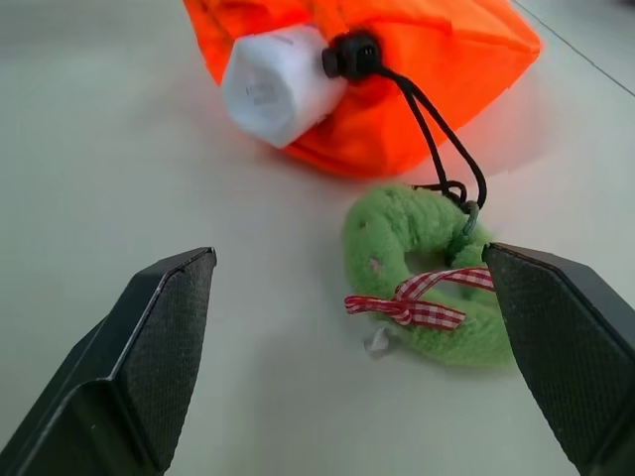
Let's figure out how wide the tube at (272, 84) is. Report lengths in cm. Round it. Maybe 4 cm.
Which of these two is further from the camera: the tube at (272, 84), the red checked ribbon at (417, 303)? That would be the tube.
